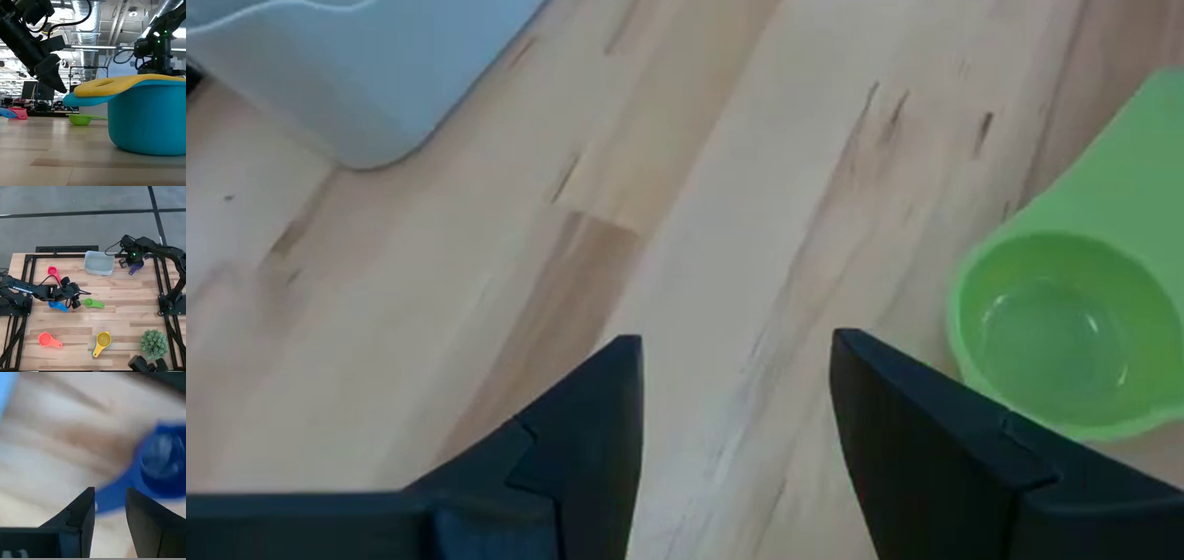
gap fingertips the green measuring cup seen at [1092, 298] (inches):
4.3
